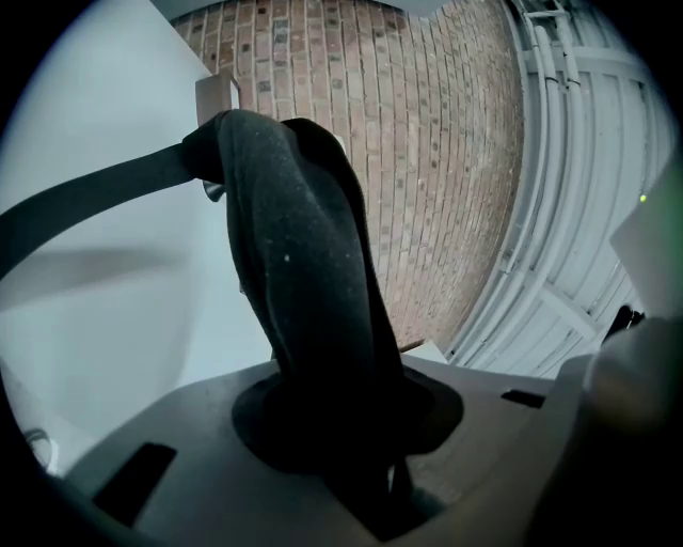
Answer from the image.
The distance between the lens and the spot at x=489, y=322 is one hundred twenty-seven centimetres.
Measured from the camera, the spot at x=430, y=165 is fifty-eight centimetres away.
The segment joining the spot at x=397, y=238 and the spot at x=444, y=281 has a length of fifty-nine centimetres.
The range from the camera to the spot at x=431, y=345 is one hundred thirty-six centimetres.
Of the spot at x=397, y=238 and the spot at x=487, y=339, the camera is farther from the spot at x=487, y=339.
